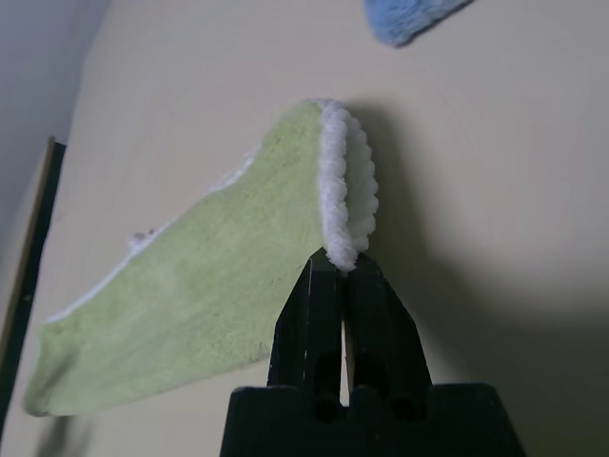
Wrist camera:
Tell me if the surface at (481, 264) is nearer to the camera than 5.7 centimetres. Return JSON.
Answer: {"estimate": false}
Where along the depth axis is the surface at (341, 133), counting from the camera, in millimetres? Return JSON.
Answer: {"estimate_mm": 142}
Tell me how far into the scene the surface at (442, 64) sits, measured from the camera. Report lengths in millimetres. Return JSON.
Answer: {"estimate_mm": 159}
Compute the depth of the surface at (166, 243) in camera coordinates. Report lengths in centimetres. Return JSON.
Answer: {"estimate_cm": 23.9}
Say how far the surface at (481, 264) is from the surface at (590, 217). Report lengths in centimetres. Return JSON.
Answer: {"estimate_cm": 3.4}
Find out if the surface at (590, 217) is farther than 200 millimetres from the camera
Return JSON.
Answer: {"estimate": false}
